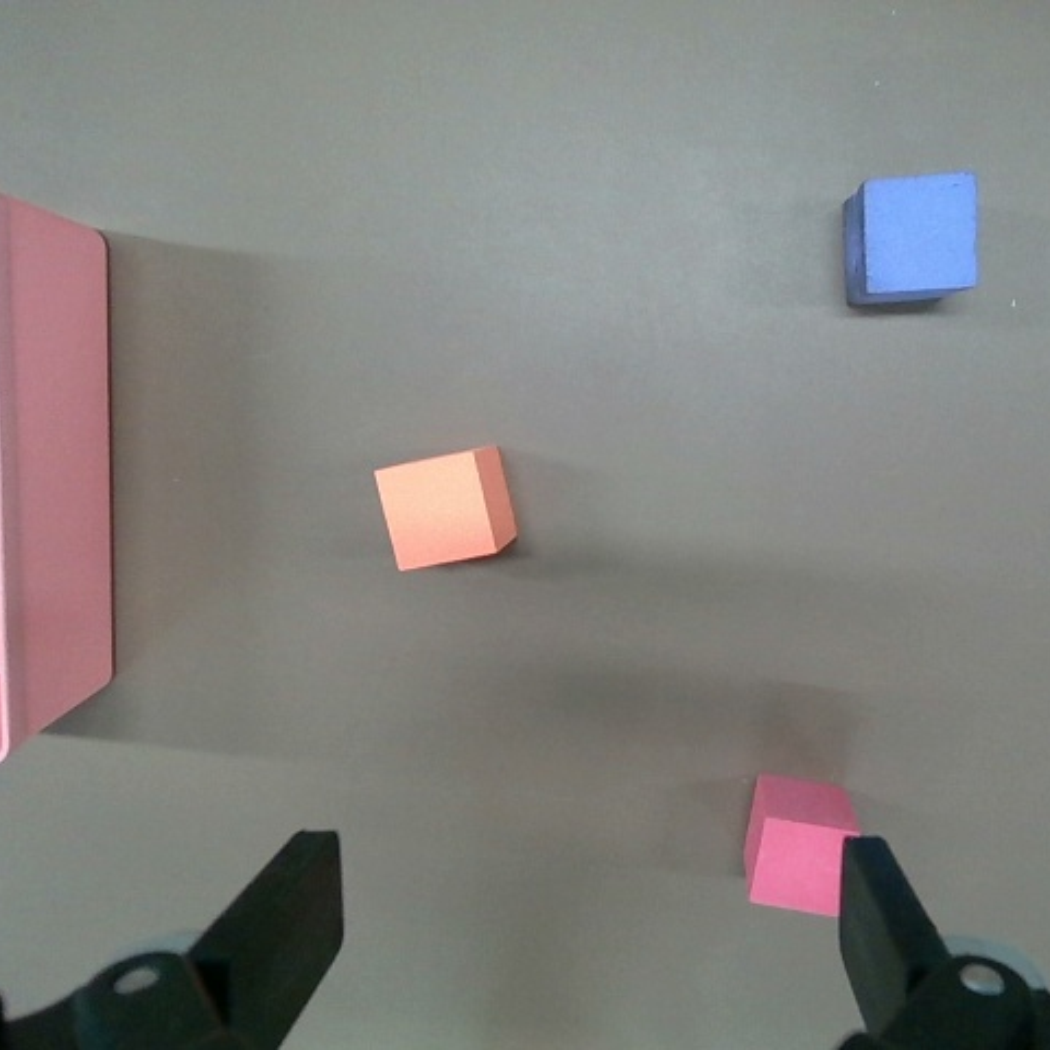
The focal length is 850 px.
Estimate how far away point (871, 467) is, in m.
0.528
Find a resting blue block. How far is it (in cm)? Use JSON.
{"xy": [911, 228], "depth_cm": 44.8}
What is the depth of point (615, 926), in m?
0.595
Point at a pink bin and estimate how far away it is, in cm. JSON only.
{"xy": [25, 399], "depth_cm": 46.3}
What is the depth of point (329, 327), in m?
0.529
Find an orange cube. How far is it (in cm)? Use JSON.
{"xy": [449, 512], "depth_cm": 48.4}
